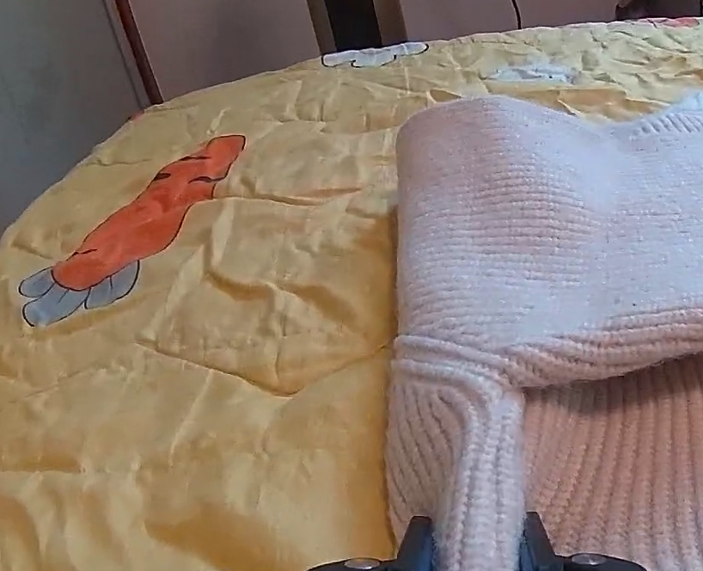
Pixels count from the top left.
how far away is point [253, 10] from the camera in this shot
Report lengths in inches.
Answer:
Its depth is about 51.2 inches.
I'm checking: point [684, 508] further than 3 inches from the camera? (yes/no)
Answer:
yes
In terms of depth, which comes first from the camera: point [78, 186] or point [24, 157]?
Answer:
I'd say point [78, 186].
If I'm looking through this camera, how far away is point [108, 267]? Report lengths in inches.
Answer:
It's 13.5 inches away.
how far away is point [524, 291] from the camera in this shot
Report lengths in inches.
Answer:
I'd say 7.4 inches.
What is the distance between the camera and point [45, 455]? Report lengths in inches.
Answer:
The depth is 8.8 inches.
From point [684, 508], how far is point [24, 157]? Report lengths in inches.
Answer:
Around 41.4 inches, point to point.
